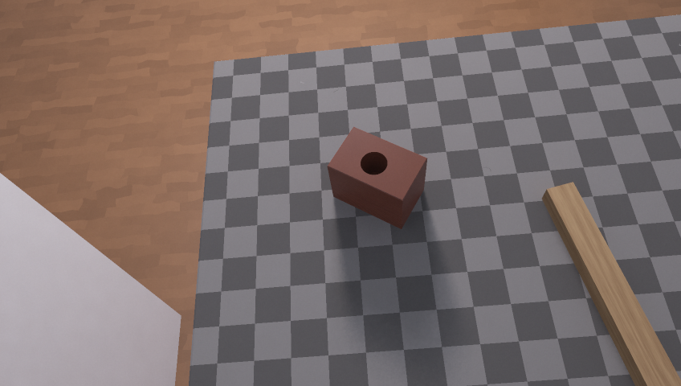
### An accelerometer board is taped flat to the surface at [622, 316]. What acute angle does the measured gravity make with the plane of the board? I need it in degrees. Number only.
90

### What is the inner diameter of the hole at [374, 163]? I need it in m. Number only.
0.021

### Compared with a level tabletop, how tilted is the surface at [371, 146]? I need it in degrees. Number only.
0

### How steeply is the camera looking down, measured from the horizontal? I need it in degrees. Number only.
61

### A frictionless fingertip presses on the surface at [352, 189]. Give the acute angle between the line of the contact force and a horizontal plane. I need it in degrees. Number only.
0

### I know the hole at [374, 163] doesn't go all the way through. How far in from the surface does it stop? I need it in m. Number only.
0.032

